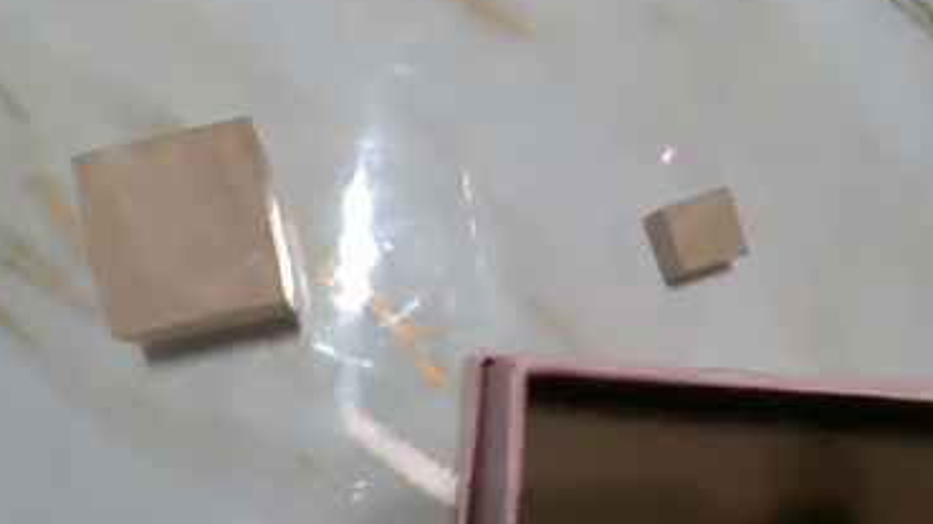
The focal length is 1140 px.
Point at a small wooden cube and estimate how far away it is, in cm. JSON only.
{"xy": [178, 203], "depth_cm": 29.5}
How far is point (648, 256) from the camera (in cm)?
34.1
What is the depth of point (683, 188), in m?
0.34
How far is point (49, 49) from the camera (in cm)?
34.4
